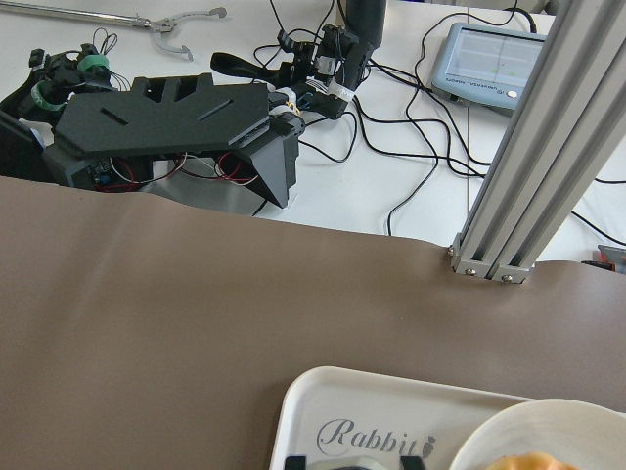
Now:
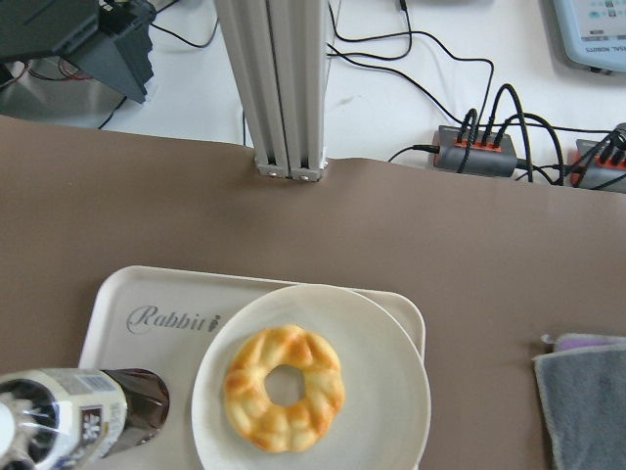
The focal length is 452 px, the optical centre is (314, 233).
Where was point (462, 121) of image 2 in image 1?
[619, 241]
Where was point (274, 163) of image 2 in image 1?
[479, 258]
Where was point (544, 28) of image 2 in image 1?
out of view
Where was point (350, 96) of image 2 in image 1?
hidden
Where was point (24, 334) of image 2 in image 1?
[185, 447]
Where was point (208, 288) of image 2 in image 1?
[415, 400]
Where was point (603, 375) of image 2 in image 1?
out of view
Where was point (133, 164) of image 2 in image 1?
[309, 256]
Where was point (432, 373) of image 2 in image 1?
out of view
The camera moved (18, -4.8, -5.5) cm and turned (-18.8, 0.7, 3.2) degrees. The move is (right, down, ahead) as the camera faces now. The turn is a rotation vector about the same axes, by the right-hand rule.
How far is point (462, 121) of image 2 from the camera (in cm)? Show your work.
Same point in image 1: (619, 241)
Lens distortion: small
Corrected for the turn = (619, 241) rotated by (18.8, -0.7, -3.2) degrees = (624, 70)
Shift in x = 624 − 462 = 162 px
Pixels from centre = 624 − 314 = 310 px
Depth = (focal length × move right − pixels from centre × move ahead) / shift = (452 × 18 − 310 × (-5.5)) / 162 = (8136 − (-1705)) / 162 = 9841 / 162 = 60.7 cm
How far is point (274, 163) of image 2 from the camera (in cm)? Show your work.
Same point in image 1: (479, 258)
Lens distortion: small
Corrected for the turn = (479, 258) rotated by (18.8, -0.7, -3.2) degrees = (476, 97)
Shift in x = 476 − 274 = 202 px
Pixels from centre = 476 − 314 = 162 px
Depth = (focal length × move right − pixels from centre × move ahead) / shift = (452 × 18 − 162 × (-5.5)) / 202 = (8136 − (-891)) / 202 = 9027 / 202 = 44.7 cm
